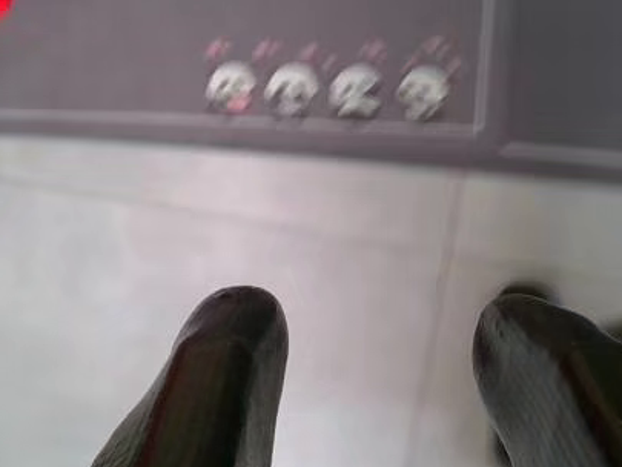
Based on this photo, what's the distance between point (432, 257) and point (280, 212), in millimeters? Estimated: 173 millimeters.
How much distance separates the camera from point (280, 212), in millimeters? Close to 696 millimeters.
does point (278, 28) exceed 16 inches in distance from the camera Yep.
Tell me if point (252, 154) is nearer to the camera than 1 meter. Yep.
